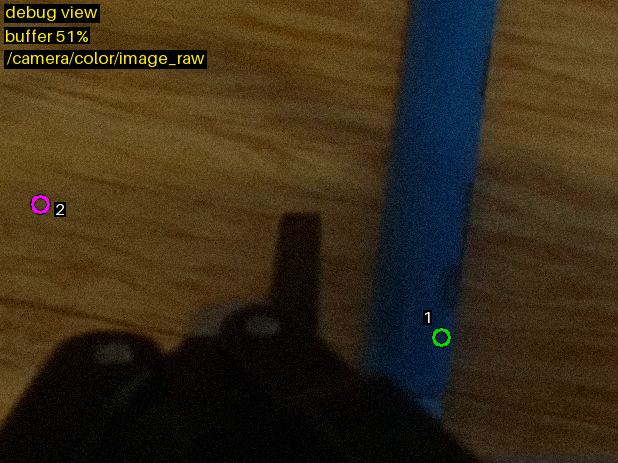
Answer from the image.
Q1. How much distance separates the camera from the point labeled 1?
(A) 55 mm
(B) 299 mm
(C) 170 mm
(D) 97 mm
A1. C

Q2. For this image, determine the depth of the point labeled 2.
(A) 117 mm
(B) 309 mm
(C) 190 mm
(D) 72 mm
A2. C

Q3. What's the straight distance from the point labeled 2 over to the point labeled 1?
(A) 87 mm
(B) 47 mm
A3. A

